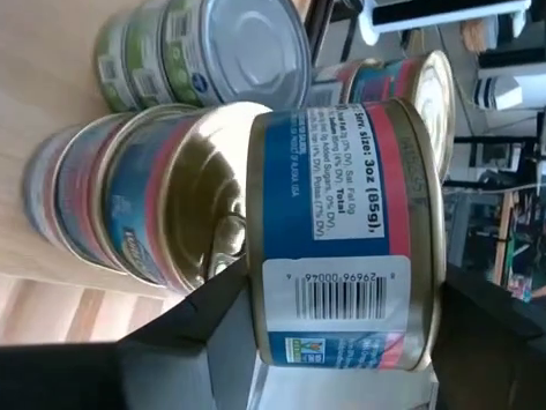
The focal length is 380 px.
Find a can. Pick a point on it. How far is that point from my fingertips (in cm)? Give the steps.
Where the fingertips would meet: at (346, 268), depth ≈ 10.9 cm
Can: at (345, 250), depth ≈ 8.2 cm
Ahead = object depth - fingertip depth = 8.2 - 10.9 = -2.7 cm
Right of the fingertips ≈ -0.3 cm
Down from the fingertips ≈ -0.8 cm
Total distance = √(ahead² + right² + down²) = √((-2.7)² + (-0.3)² + (-0.8)²) = 2.8 cm
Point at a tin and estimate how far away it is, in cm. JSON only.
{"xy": [110, 65], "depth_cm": 20.9}
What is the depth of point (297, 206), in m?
0.08
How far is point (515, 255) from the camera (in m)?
2.98
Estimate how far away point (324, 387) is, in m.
2.35
